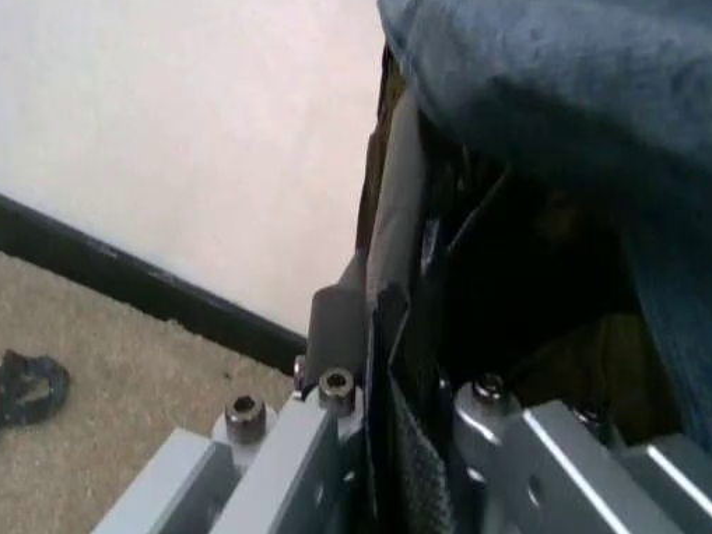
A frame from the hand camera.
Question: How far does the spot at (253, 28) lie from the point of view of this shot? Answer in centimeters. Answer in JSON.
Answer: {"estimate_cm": 38}

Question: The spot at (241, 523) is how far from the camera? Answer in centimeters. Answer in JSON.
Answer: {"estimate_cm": 6}

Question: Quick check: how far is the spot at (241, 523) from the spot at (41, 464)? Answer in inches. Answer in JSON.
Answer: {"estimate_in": 17}

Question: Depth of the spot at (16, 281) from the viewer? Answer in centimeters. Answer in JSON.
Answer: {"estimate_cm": 46}

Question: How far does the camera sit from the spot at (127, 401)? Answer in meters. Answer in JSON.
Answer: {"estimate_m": 0.45}

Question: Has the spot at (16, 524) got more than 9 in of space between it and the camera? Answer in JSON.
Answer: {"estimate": true}

